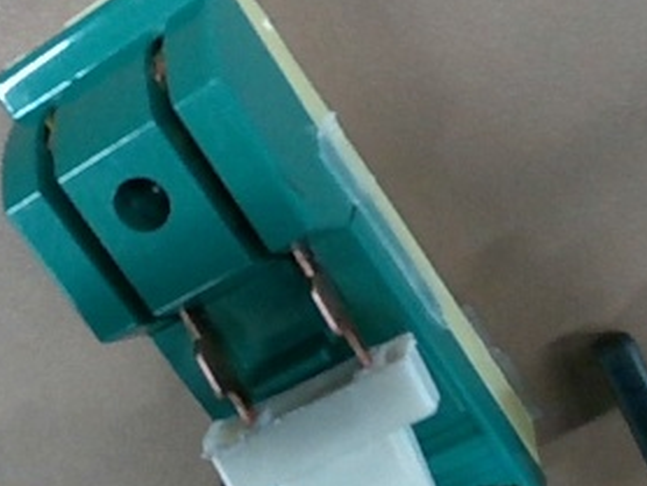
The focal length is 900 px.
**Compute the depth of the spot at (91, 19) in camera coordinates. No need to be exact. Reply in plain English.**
The spot at (91, 19) has a depth from the camera of 14 centimeters.

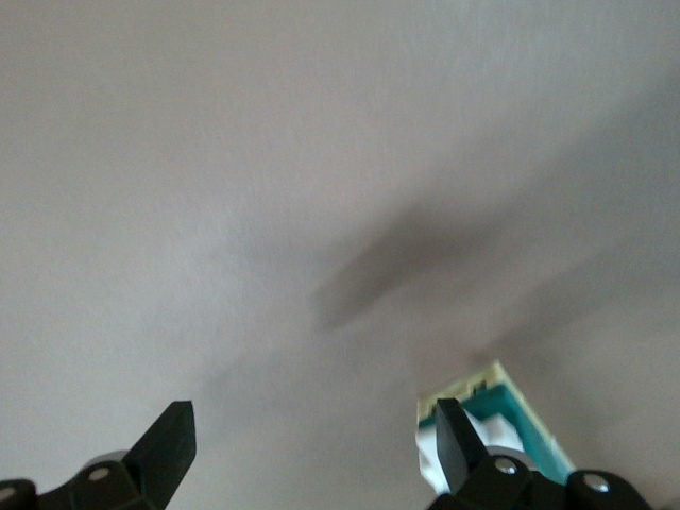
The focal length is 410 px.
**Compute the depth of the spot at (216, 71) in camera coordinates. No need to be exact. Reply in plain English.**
The spot at (216, 71) has a depth from the camera of 17 centimeters.

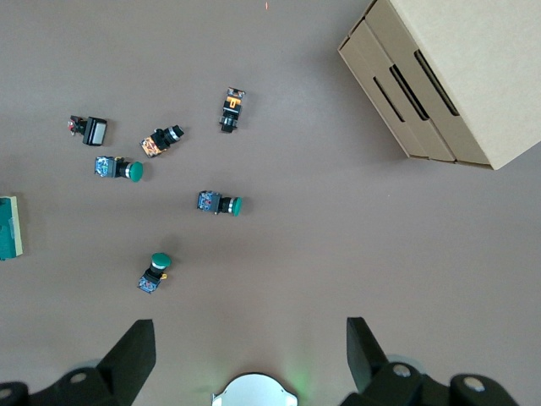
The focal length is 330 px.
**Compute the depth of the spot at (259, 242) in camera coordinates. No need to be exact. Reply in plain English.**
The spot at (259, 242) has a depth from the camera of 66 centimeters.

